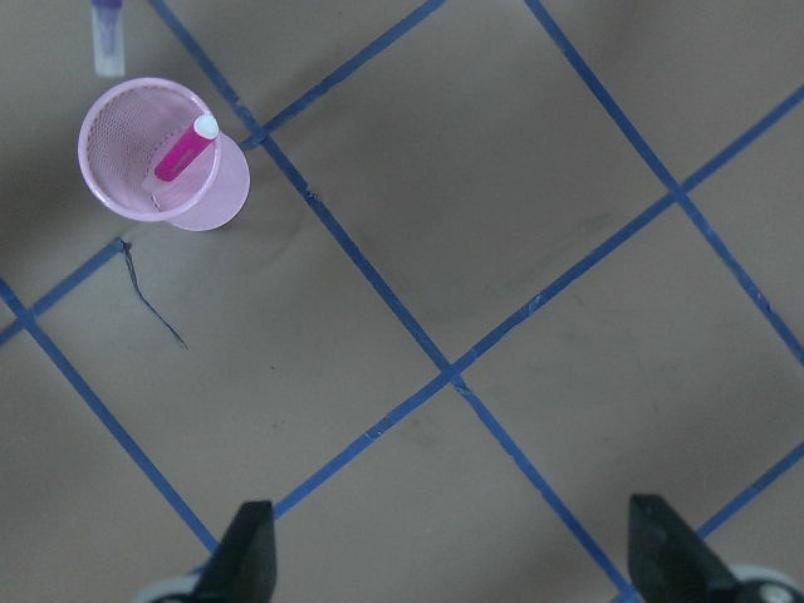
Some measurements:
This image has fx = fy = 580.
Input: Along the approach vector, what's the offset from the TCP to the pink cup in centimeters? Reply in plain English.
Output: 26.8 centimetres along the approach axis.
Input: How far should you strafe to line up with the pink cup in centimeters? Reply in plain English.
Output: I'd say 19.9 centimetres to the left.
